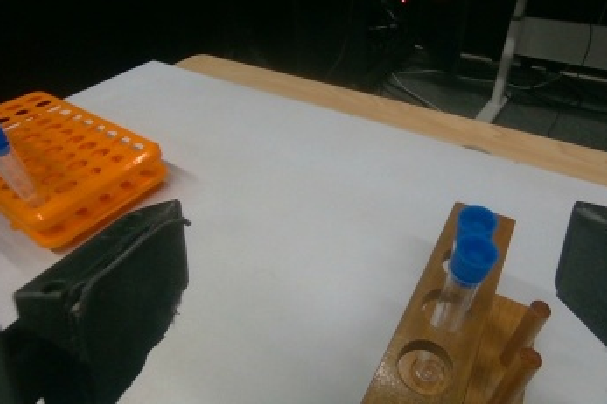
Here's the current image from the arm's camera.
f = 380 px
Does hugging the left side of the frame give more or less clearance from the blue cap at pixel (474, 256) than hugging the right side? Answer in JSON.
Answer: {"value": "more"}
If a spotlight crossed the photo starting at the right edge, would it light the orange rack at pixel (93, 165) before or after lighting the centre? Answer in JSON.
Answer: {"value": "after"}
